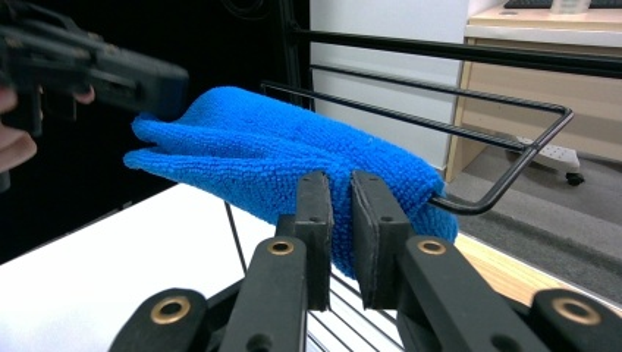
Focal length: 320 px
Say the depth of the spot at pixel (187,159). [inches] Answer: 5.3 inches
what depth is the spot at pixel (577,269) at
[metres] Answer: 1.102 metres
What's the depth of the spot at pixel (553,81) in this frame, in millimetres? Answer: 1098 millimetres
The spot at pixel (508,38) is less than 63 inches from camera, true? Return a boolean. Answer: true
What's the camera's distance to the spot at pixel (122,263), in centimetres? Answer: 46.1 centimetres
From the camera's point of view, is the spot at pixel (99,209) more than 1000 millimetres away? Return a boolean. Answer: true
